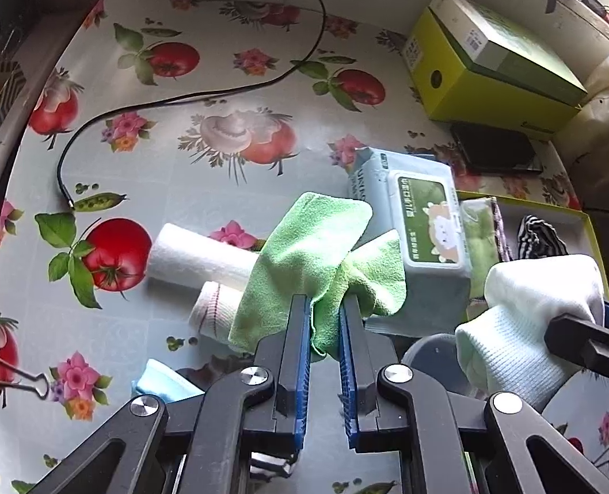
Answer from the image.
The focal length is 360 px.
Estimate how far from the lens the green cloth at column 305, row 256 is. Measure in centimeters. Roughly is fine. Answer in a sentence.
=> The green cloth at column 305, row 256 has a depth from the camera of 13 cm.
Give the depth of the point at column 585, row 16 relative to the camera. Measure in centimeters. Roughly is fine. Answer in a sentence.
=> The distance from the camera to the point at column 585, row 16 is 38 cm.
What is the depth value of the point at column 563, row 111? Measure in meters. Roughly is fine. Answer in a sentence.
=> The point at column 563, row 111 sits 0.42 m from the camera.
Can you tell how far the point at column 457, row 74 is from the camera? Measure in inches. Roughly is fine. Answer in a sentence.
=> From the viewpoint of this photo, the point at column 457, row 74 is 14 in away.
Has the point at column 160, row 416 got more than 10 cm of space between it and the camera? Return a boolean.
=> false
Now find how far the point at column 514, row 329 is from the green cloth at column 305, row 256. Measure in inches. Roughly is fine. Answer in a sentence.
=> The distance of the green cloth at column 305, row 256 from the point at column 514, row 329 is about 4 in.
